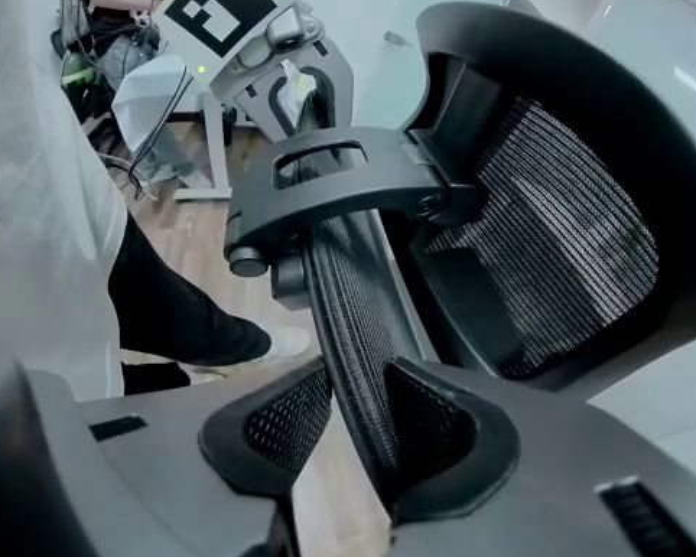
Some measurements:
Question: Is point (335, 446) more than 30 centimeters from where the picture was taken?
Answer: Yes

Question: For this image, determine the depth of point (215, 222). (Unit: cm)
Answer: 99.9 centimeters

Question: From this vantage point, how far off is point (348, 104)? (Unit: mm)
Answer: 164 millimeters

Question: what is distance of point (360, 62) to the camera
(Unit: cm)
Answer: 116.4 centimeters

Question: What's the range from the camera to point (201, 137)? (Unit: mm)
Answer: 1283 millimeters

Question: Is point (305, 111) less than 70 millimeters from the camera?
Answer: No

